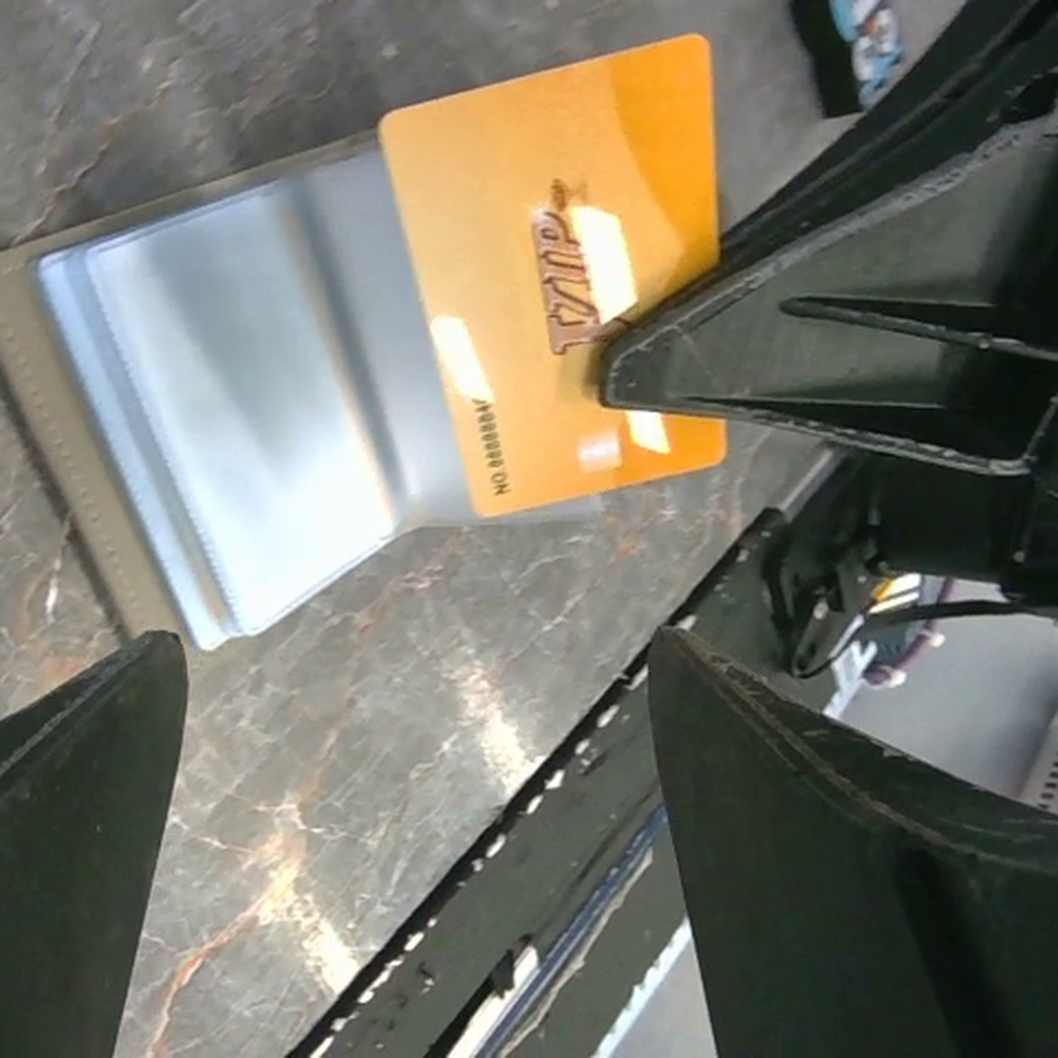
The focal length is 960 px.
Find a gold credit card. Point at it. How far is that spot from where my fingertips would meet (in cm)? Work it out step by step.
Where the fingertips would meet: at (412, 651), depth ≈ 14.9 cm
Gold credit card: at (556, 164), depth ≈ 15.7 cm
Forward = object depth - fingertip depth = 15.7 - 14.9 = 0.8 cm
Right of the fingertips ≈ 2.4 cm
Down from the fingertips ≈ -7.9 cm
Straight-line distance = sqrt(forward^2 + right^2 + down^2) = sqrt(0.8^2 + 2.4^2 + (-7.9)^2) = 8.3 cm
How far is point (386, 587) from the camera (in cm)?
27.5
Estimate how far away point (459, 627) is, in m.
0.296
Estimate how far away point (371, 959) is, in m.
0.291
